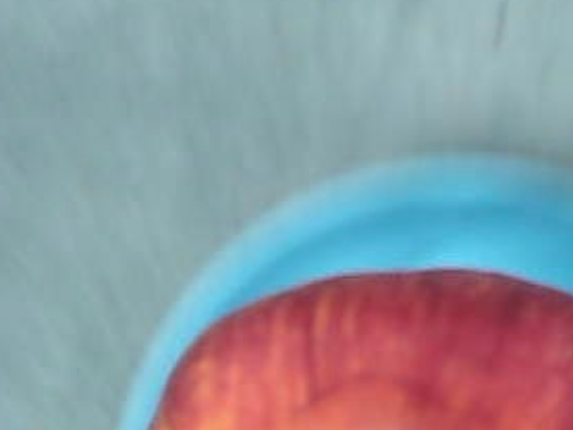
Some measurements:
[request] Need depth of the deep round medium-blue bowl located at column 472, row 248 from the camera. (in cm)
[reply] 20.7
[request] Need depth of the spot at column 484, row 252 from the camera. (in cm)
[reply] 20.6
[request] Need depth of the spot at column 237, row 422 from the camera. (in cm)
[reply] 8.3
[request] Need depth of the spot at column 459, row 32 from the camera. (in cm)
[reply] 23.9
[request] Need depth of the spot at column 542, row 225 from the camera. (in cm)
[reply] 21.0
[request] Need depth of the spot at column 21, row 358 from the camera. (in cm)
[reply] 23.1
